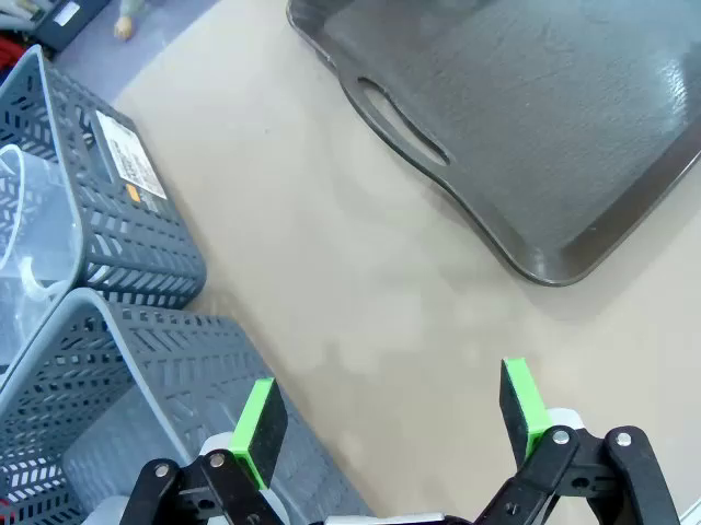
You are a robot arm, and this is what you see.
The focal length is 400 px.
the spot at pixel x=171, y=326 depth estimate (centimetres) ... 18.9
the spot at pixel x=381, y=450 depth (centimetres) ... 24.1
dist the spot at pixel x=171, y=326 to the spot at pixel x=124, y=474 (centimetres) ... 20.9
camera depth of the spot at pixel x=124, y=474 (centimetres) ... 27.9
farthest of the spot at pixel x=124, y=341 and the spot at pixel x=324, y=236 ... spot at pixel x=324, y=236
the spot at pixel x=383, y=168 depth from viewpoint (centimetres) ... 25.7
